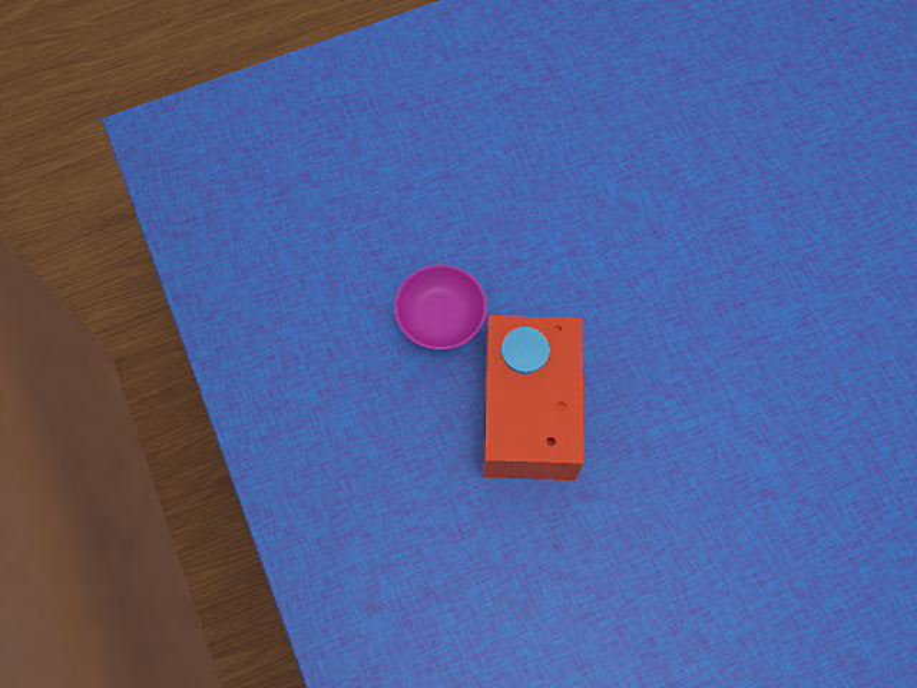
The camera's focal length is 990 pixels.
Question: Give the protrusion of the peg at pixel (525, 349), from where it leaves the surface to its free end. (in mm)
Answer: 7

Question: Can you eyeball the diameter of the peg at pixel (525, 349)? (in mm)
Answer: 48

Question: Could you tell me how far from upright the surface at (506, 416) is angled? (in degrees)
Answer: 90

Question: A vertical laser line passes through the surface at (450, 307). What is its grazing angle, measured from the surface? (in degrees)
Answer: 90

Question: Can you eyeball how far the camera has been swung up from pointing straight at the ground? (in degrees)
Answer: 21

